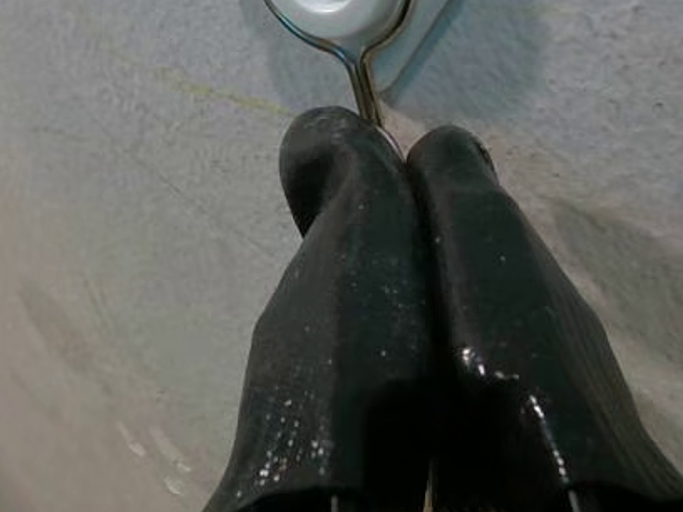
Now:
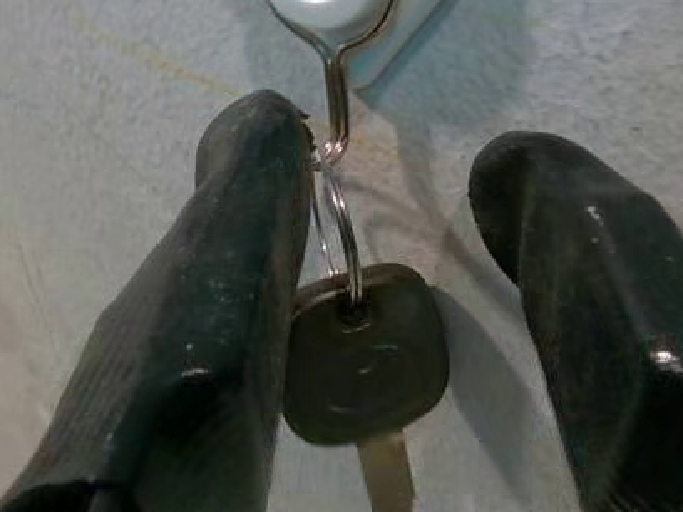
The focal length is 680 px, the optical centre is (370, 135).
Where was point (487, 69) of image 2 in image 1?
[504, 59]
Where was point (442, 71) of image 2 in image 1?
[460, 66]
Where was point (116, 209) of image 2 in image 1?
[166, 231]
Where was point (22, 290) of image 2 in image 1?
[89, 315]
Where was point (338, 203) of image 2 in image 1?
hidden
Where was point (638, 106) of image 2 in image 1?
[659, 81]
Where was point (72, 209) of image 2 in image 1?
[126, 235]
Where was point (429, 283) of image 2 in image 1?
hidden
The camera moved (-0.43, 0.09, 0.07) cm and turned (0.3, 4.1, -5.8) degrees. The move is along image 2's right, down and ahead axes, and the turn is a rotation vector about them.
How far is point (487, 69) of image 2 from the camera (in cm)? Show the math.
Match in image 1: (504, 59)
Lens distortion: small
Corrected for the turn = (504, 59) rotated by (-0.3, -4.1, 5.8) degrees = (461, 75)
Parallax in x = 461 − 487 = -26 px
Pixels from centre = 461 − 370 = 91 px
Depth = (focal length × move right − pixels from centre × move ahead) ÷ parallax = (680 × (-0.43) − 91 × 0.07) ÷ (-26) = (-292.4 − 6.37) ÷ (-26) = -298.77 ÷ (-26) = 11.5 cm
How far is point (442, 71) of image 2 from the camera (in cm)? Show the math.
Match in image 1: (460, 66)
Lens distortion: small
Corrected for the turn = (460, 66) rotated by (-0.3, -4.1, 5.8) degrees = (417, 77)
Parallax in x = 417 − 442 = -25 px
Pixels from centre = 417 − 370 = 47 px
Depth = (focal length × move right − pixels from centre × move ahead) ÷ parallax = (680 × (-0.43) − 47 × 0.07) ÷ (-25) = (-292.4 − 3.29) ÷ (-25) = -295.69 ÷ (-25) = 11.8 cm
